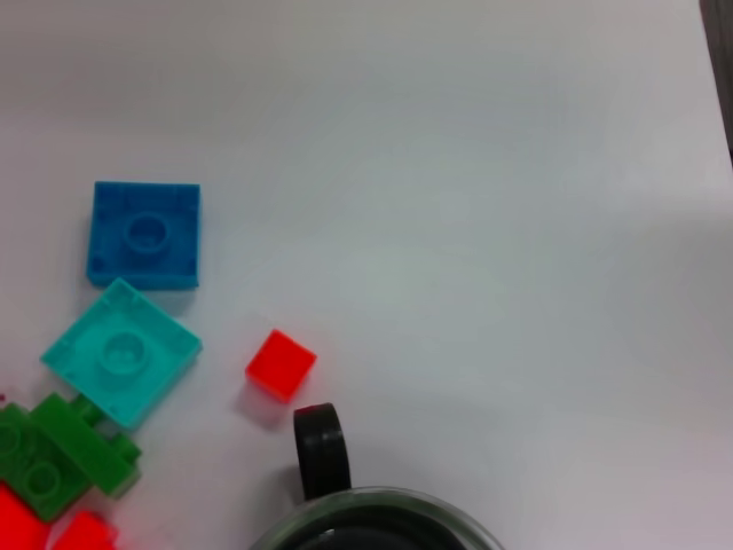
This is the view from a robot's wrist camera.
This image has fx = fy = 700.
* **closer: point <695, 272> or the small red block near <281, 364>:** the small red block near <281, 364>
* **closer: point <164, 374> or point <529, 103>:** point <164, 374>
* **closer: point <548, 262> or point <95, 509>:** point <95, 509>
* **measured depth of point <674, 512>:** 21.5 cm
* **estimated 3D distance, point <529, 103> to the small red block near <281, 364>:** 13.6 cm
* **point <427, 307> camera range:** 22.9 cm
